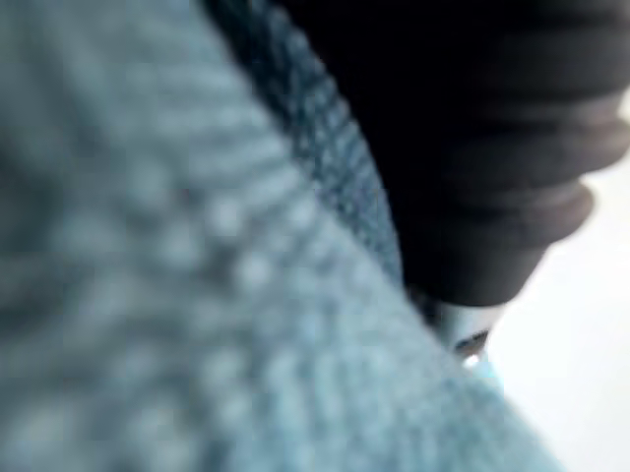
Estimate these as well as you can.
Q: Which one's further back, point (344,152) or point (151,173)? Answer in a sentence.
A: Point (344,152) is deeper.
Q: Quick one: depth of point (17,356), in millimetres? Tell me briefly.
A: Looks like 39 mm.
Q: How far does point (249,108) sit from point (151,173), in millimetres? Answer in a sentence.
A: It's about 19 mm.
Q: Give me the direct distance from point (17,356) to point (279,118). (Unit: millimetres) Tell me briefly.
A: approx 57 mm
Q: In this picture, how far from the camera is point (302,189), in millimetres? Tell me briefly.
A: Close to 49 mm.
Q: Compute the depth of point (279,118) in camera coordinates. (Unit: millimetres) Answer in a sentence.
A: It's 62 mm away.
